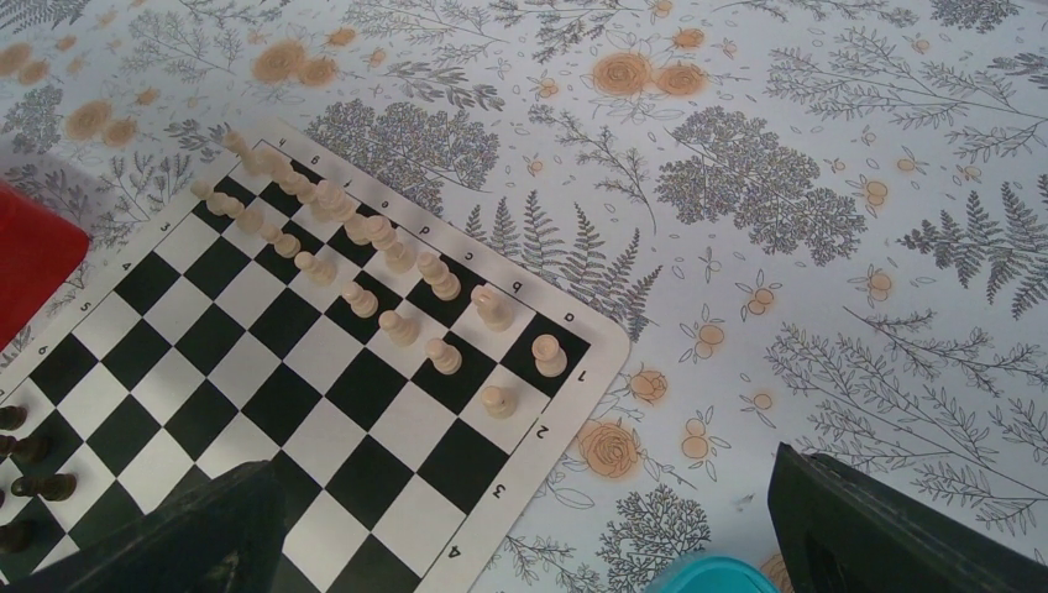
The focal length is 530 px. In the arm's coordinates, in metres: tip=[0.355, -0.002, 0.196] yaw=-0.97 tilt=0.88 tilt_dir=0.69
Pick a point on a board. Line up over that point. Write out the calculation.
Board: pixel (209, 365)
Spot straight below the gripper: (582, 527)
Offset right in the image: about -0.230 m
Offset up in the image: about 0.092 m
Image right, in the arm's axes = (cos(yaw), sin(yaw)) = (cos(-0.97), sin(-0.97)) = (0.565, -0.825)
Image up, in the arm's axes = (-sin(yaw), cos(yaw)) = (0.825, 0.565)
Move = offset right * image right + offset up * image up = -0.230 * (0.565, -0.825) + 0.092 * (0.825, 0.565) = (-0.054, 0.242) m
New position = tip + move = (0.355, -0.002) + (-0.054, 0.242) = (0.301, 0.240) m
Length of the move = sqrt((-0.054)^2 + 0.242^2) = 0.248 m
Lined up to begin with (within 0.02 m)? 0.248 >= 0.02, so no
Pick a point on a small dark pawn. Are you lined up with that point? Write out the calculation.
Small dark pawn: pixel (12, 413)
Spot straight below the gripper: (582, 527)
Offset right in the image: about -0.358 m
Offset up in the image: about 0.065 m
Image right, in the arm's axes = (cos(yaw), sin(yaw)) = (cos(-0.97), sin(-0.97)) = (0.565, -0.825)
Image up, in the arm's axes = (-sin(yaw), cos(yaw)) = (0.825, 0.565)
Move = offset right * image right + offset up * image up = -0.358 * (0.565, -0.825) + 0.065 * (0.825, 0.565) = (-0.149, 0.332) m
New position = tip + move = (0.355, -0.002) + (-0.149, 0.332) = (0.206, 0.330) m
Length of the move = sqrt((-0.149)^2 + 0.332^2) = 0.364 m
Lined up (within 0.02 m)? 0.364 >= 0.02, so no
